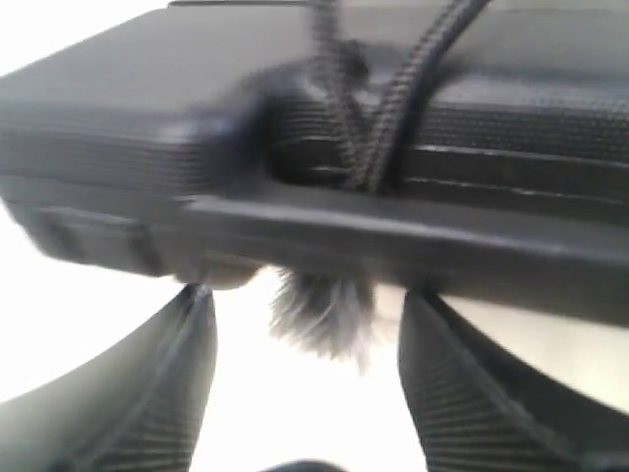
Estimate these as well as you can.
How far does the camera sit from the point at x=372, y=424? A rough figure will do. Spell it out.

Twenty-eight centimetres

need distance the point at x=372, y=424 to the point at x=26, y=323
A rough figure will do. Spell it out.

Twenty-seven centimetres

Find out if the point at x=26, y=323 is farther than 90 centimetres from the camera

No

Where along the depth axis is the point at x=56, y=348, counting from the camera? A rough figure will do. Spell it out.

Thirty-five centimetres

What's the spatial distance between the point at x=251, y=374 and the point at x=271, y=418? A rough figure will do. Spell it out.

Three centimetres

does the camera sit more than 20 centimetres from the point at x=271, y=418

Yes

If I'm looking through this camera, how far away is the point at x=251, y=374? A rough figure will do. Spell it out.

Thirty centimetres

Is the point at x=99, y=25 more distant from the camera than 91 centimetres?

No

